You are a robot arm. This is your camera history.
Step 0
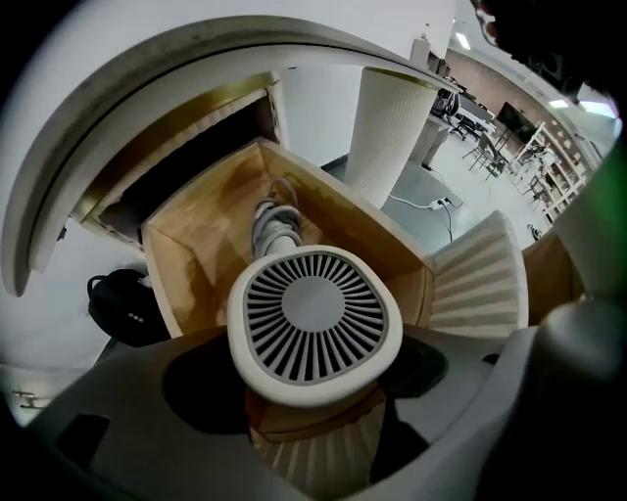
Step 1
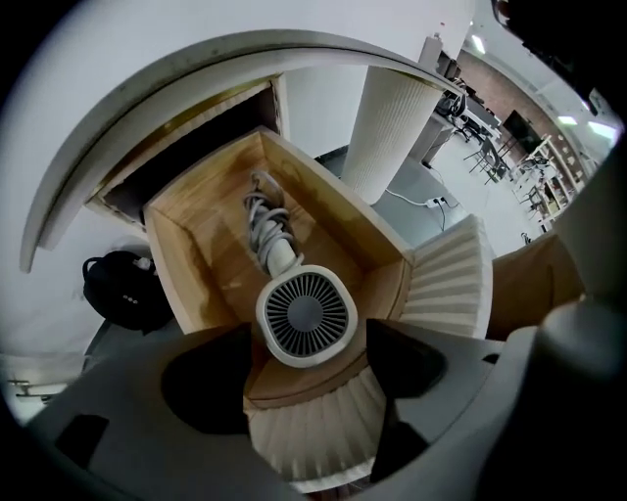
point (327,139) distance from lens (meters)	0.84
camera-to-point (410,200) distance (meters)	0.89
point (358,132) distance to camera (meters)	0.50
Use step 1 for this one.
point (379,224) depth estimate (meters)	0.14
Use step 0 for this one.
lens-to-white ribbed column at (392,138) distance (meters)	0.42
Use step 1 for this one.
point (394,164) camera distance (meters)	0.55
